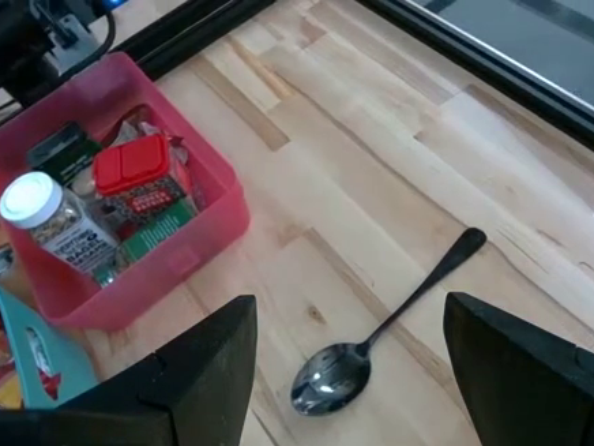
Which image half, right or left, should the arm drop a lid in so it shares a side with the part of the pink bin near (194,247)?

left

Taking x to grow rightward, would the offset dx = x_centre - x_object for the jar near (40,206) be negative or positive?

positive

